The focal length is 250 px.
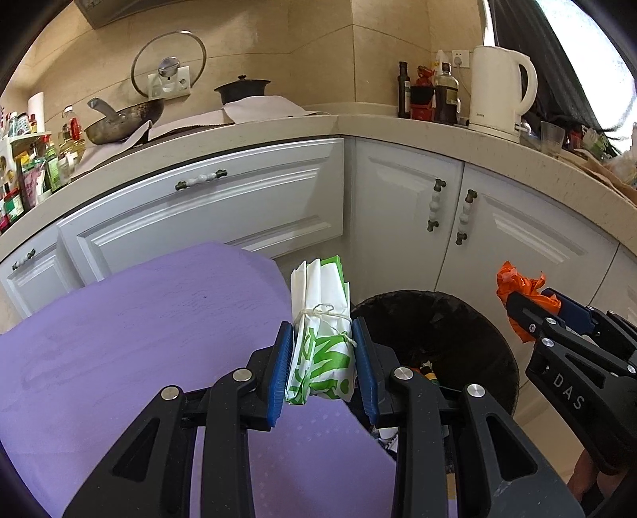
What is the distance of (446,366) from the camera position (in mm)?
344

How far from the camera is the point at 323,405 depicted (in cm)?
16.0

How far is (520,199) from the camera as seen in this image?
0.305m

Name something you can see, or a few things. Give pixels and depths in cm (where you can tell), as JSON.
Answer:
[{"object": "bin", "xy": [490, 355], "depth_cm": 27.4}, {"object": "purple-covered table", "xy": [139, 339], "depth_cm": 20.3}, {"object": "white kettle", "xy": [500, 94]}, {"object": "counter", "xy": [438, 130], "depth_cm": 37.3}, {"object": "pan", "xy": [120, 122]}, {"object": "orange bag", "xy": [522, 289], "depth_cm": 12.6}]

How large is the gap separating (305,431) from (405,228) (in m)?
0.544

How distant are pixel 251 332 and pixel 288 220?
0.481 meters

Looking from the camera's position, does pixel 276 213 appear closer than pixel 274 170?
No

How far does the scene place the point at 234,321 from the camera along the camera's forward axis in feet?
0.751

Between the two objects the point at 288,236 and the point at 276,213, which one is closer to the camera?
the point at 276,213

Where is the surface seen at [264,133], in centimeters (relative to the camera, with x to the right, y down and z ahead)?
(-14.1, -32.8, 52.3)

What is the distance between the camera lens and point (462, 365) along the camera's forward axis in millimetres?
316

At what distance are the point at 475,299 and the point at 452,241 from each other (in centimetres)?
14.0

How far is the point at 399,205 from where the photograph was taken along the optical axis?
1.905 feet

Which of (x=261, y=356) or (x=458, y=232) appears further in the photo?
(x=458, y=232)

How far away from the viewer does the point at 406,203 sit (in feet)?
1.832

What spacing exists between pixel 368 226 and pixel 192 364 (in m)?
0.627

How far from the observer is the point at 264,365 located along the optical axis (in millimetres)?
85

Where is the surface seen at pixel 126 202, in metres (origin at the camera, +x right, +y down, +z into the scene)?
(-0.424, -0.141, 0.390)
